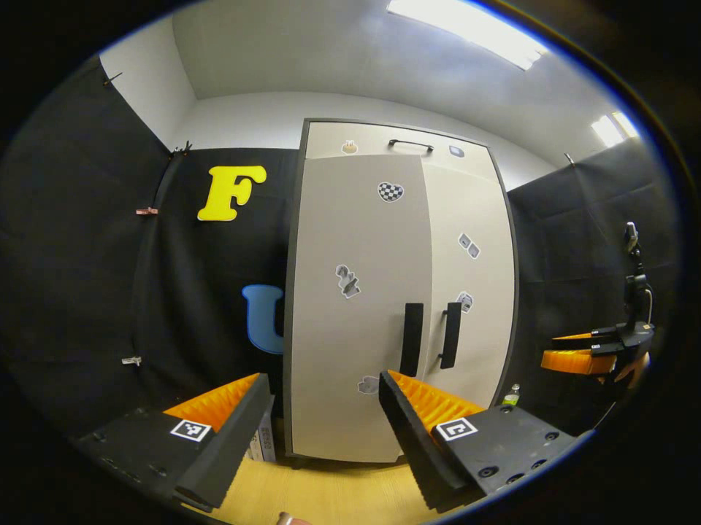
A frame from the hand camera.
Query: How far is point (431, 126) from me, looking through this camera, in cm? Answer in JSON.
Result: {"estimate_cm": 148.3}
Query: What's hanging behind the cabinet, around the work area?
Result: Black fabric-like sheets are hung around the area, with pale wall showing above them.
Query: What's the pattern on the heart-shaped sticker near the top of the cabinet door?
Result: It has a black and white checkered pattern.
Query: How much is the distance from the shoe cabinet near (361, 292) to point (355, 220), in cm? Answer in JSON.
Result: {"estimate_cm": 15.3}
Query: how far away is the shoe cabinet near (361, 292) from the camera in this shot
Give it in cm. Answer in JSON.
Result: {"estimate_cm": 40.9}
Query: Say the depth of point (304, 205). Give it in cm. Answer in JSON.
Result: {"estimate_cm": 45.2}
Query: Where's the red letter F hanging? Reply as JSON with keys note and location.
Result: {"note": "the F is yellow, not red", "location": "on the black backdrop left of the cabinet"}
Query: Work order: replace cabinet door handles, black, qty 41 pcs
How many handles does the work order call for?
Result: 41 pcs
